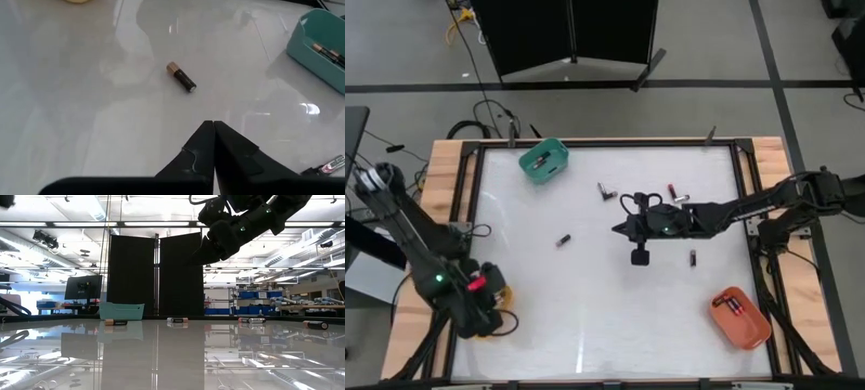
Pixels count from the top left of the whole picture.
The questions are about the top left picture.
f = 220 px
**Question:** How far does the camera sit from pixel (329, 91)?
A. 0.329 m B. 0.633 m C. 1.217 m
**Answer:** A

**Question:** Is pixel (247, 153) at a shallower depth than the dark battery located at (182, 77)?
A. Yes B. No
**Answer:** A

**Question:** So how far is the dark battery located at (182, 77) from pixel (24, 118)?
A. 0.178 m B. 0.362 m
**Answer:** A

**Question:** For this image, determine the depth of pixel (24, 118).
A. 0.478 m B. 0.239 m
**Answer:** B

**Question:** Okay, how far behind pixel (51, 155) does pixel (12, 85) sit?
A. 0.041 m B. 0.008 m C. 0.014 m D. 0.024 m
**Answer:** A

**Question:** For this image, determine the depth of pixel (100, 75).
A. 0.287 m B. 0.166 m
**Answer:** A

**Question:** Checking: how far is pixel (157, 146) from my camera right now?
A. 0.494 m B. 0.115 m C. 0.238 m D. 1.026 m
**Answer:** C

